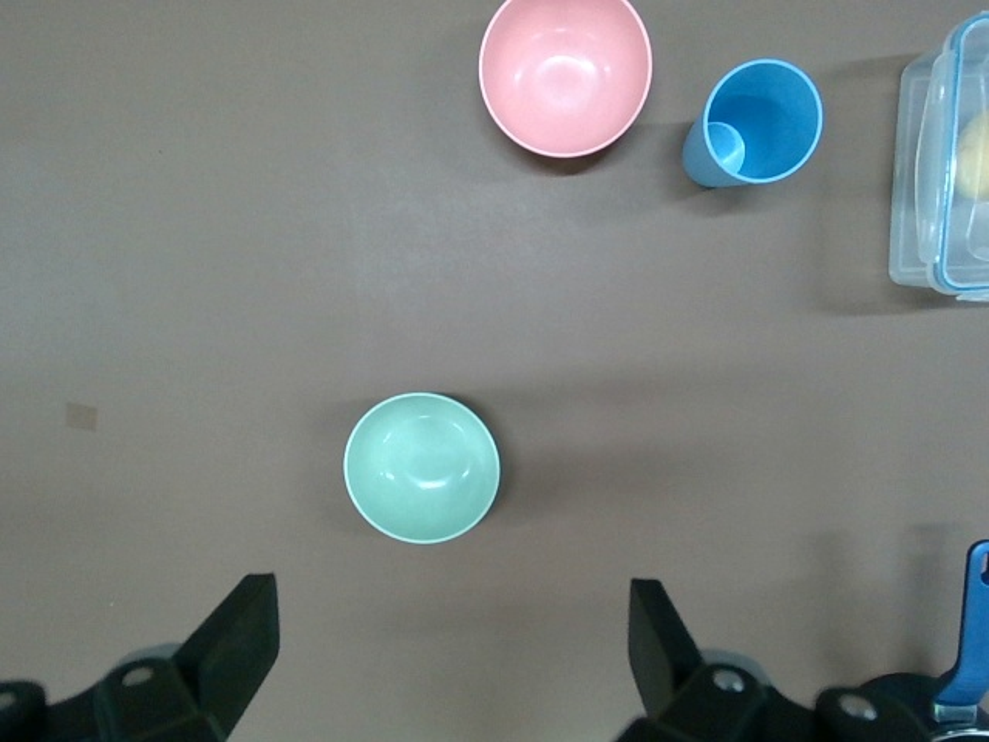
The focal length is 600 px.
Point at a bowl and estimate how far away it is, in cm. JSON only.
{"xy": [564, 62], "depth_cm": 50.0}
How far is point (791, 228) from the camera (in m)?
0.529
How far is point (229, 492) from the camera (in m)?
0.577
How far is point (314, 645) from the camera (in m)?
0.597
